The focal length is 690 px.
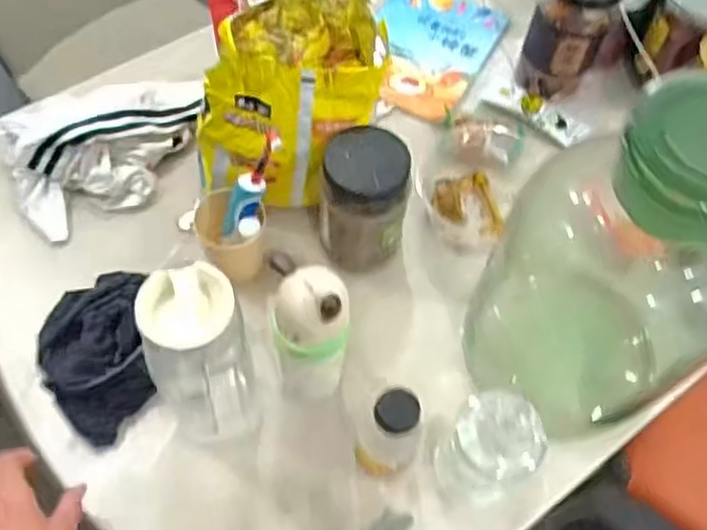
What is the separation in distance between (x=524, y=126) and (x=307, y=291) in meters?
0.49

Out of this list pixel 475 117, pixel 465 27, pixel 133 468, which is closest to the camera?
pixel 133 468

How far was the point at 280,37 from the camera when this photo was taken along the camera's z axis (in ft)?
2.70

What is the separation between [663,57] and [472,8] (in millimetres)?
292

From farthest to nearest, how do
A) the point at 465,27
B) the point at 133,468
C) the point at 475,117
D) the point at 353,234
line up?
1. the point at 465,27
2. the point at 475,117
3. the point at 353,234
4. the point at 133,468

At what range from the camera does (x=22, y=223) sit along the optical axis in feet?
2.70

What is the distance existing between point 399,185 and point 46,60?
98.4cm

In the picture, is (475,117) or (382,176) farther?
(475,117)

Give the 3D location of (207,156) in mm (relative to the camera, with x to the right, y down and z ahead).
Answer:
(-167, -123, 783)

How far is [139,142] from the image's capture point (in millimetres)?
847

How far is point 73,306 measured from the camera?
74.4cm

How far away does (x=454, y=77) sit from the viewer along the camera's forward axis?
0.98 metres

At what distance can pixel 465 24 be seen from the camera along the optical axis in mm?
1039

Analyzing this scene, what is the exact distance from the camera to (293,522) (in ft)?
2.24

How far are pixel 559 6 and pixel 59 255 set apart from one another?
0.69 m

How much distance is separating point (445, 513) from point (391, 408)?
17.1 centimetres

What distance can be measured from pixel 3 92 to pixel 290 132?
44.24 inches

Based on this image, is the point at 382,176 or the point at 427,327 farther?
the point at 427,327

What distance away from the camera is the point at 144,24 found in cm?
136.3

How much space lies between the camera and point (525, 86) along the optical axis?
994 millimetres

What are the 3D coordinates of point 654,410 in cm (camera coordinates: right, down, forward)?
(30.3, 14.6, 69.0)

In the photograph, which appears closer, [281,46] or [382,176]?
[382,176]

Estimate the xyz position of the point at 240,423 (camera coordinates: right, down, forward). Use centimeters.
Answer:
(-11.6, 16.4, 70.5)
